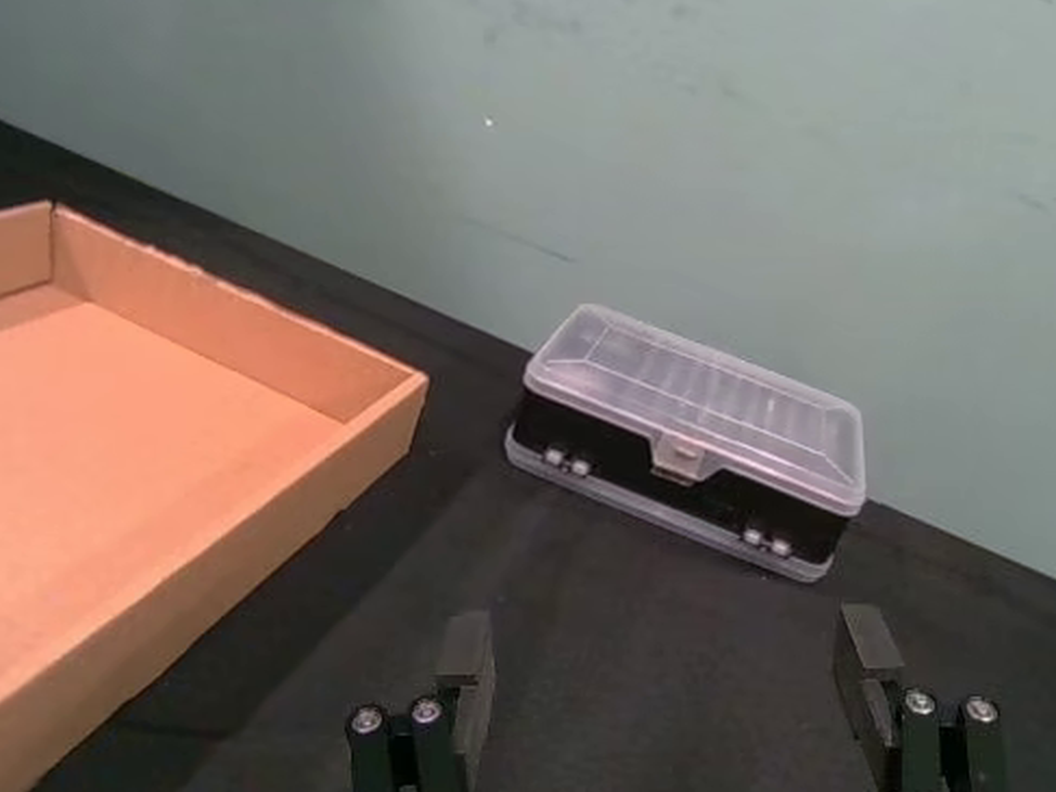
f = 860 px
How long is the box at 649,422, measured along its longest visible side? Write numbers in words.
fifteen centimetres
